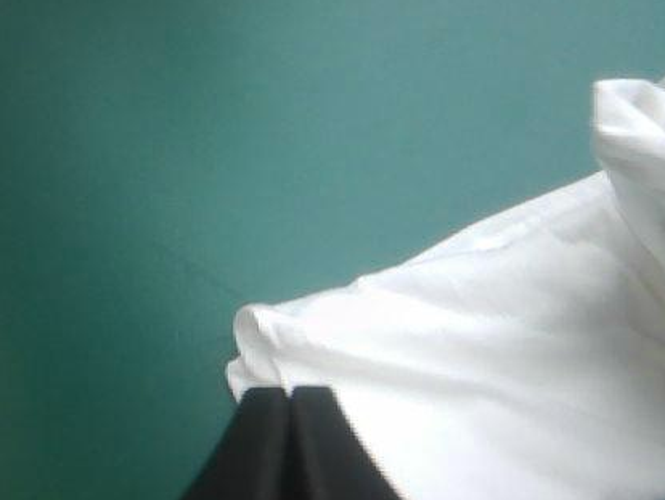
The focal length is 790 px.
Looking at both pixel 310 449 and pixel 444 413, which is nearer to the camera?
pixel 310 449

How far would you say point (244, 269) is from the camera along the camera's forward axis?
16.62 inches

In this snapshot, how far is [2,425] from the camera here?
391 millimetres

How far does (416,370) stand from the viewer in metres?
0.394

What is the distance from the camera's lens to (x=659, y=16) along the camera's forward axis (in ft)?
1.587

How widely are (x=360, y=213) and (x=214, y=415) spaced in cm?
13.3

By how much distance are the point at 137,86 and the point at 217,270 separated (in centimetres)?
13.1

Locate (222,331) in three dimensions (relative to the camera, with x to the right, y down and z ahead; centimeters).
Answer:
(-5.7, 4.3, 40.9)

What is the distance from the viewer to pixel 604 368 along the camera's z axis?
1.304ft

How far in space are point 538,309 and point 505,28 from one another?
179 mm

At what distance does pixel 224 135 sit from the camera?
455mm

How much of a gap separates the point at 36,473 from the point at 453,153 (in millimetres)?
275

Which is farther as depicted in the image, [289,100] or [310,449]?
[289,100]

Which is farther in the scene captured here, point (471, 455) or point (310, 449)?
point (471, 455)

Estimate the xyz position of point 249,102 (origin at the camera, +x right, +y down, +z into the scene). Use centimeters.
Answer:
(-4.9, -8.7, 46.3)

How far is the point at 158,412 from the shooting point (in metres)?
0.393

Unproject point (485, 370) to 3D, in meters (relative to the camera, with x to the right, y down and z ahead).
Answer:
(0.075, 0.059, 0.397)

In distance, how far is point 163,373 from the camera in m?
0.401

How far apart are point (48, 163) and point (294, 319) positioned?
17.3 cm

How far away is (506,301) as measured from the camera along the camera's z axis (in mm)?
411

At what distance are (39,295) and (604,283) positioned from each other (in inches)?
11.58
